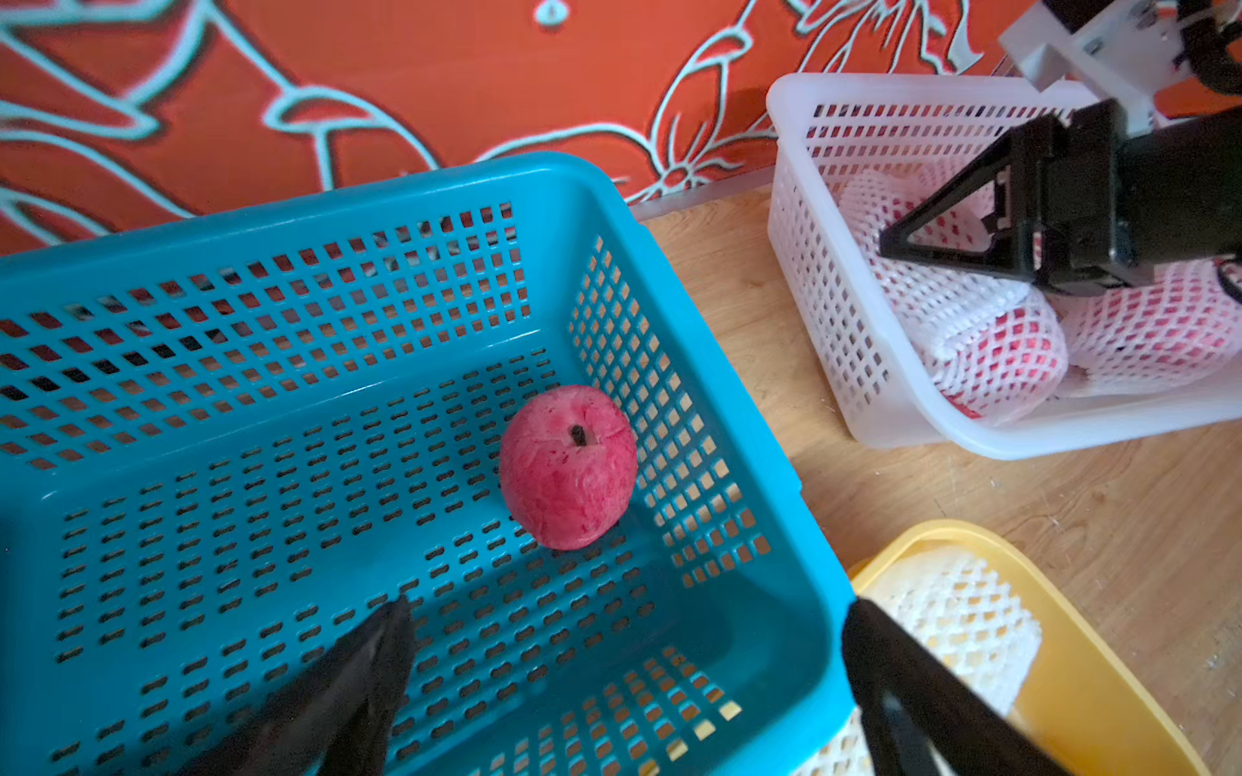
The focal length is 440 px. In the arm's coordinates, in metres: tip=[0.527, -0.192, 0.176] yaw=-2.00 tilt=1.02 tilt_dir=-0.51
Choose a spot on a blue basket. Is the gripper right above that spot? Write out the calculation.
Blue basket: pixel (336, 202)
Spot straight below the gripper: (592, 641)
Offset right in the image ≈ -0.130 m
Offset up in the image ≈ 0.158 m
Image right, in the arm's axes = (cos(yaw), sin(yaw)) = (cos(-2.00), sin(-2.00)) = (-0.416, -0.909)
Image up, in the arm's axes = (-sin(yaw), cos(yaw)) = (0.909, -0.416)
Move = offset right × image right + offset up × image up = -0.130 × (-0.416, -0.909) + 0.158 × (0.909, -0.416) = (0.198, 0.052) m
New position = tip + move = (0.527, -0.192) + (0.198, 0.052) = (0.725, -0.140) m
Distance to move = √(0.198² + 0.052²) = 0.205 m
Lined up (within 0.02 m)? 0.205 ≥ 0.02, so no
